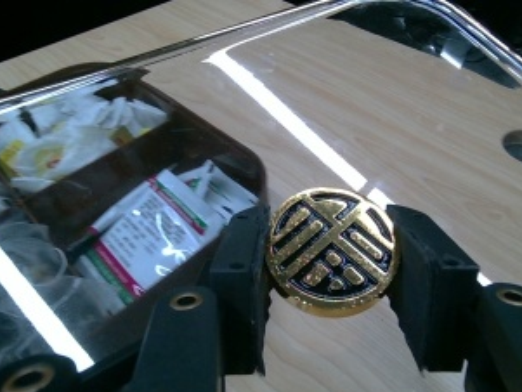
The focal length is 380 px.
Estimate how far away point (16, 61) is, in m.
0.47
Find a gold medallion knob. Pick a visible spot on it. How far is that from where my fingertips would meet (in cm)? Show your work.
Where the fingertips would meet: at (324, 230), depth ≈ 11.2 cm
Gold medallion knob: at (332, 250), depth ≈ 8.6 cm
Forward = object depth − fingertip depth = 8.6 − 11.2 = -2.6 cm
Right of the fingertips ≈ 0.0 cm
Down from the fingertips ≈ 0.3 cm
Distance = √(forward² + right² + down²) = √((-2.6)² + 0.0² + 0.3²) = 2.6 cm
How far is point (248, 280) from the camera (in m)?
0.07
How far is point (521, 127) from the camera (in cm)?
36.0
